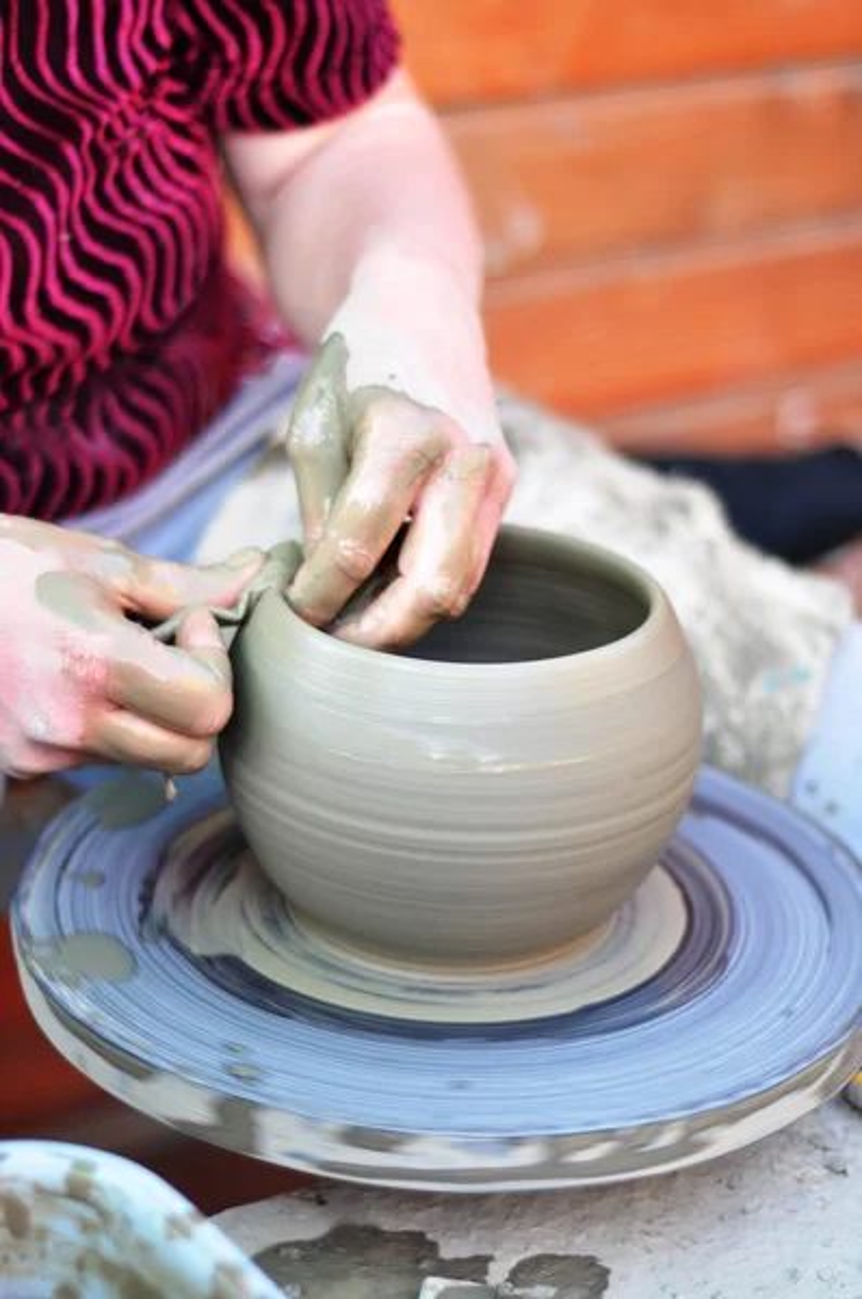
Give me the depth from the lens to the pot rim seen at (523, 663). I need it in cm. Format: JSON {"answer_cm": 97.8}
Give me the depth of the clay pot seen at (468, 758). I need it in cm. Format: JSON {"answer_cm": 96.3}
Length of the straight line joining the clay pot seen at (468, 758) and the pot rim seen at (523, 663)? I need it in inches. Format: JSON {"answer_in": 1.7}
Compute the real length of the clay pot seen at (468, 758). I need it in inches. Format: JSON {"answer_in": 7.1}
